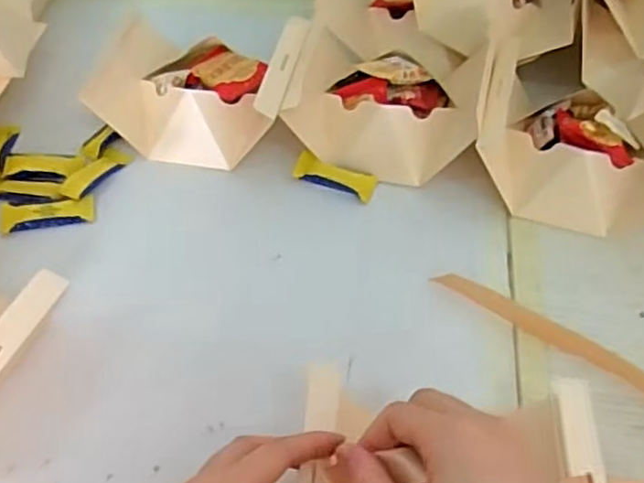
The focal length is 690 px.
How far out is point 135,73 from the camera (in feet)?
1.886

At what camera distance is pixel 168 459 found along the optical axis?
0.419 meters

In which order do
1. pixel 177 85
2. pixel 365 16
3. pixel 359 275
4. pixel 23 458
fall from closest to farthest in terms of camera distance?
pixel 23 458 → pixel 359 275 → pixel 177 85 → pixel 365 16

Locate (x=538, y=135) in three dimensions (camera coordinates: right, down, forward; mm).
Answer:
(169, -83, 536)

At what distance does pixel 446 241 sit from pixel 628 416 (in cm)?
17.3

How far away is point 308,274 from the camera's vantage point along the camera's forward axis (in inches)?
19.67

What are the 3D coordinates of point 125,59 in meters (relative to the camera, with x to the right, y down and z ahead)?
(-0.163, -0.151, 0.569)

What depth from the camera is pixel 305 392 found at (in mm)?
380

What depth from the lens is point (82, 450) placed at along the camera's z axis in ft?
1.379

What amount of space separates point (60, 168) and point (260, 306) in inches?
8.14

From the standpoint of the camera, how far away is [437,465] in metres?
0.297

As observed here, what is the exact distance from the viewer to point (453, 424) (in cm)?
30.7

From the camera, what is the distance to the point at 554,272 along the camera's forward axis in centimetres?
50.2

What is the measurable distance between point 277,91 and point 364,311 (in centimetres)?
17.8

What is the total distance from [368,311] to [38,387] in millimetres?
223

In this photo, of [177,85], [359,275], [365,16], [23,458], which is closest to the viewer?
[23,458]

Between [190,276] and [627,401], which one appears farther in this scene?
[190,276]

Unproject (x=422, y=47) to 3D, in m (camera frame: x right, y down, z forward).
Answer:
(0.090, -0.175, 0.615)

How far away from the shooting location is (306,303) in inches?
19.12

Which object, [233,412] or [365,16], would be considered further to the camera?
[365,16]

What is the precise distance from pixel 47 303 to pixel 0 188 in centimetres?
17.3

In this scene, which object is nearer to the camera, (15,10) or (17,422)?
(17,422)

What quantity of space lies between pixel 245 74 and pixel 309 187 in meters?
0.106
